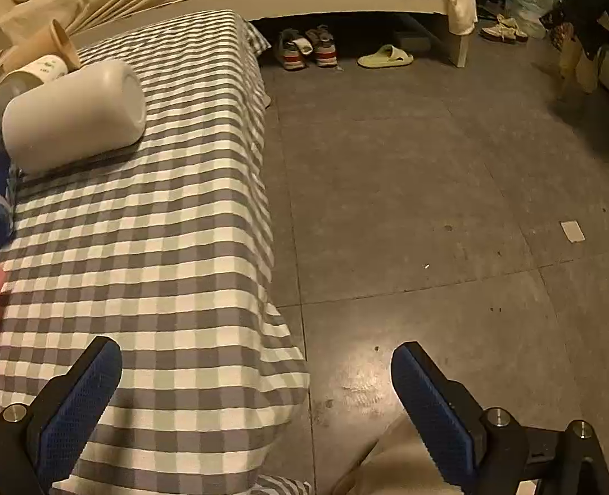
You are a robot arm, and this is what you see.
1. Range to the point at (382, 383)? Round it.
61 cm
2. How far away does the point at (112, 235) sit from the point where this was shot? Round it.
18 cm
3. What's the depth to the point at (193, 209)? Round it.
19 cm
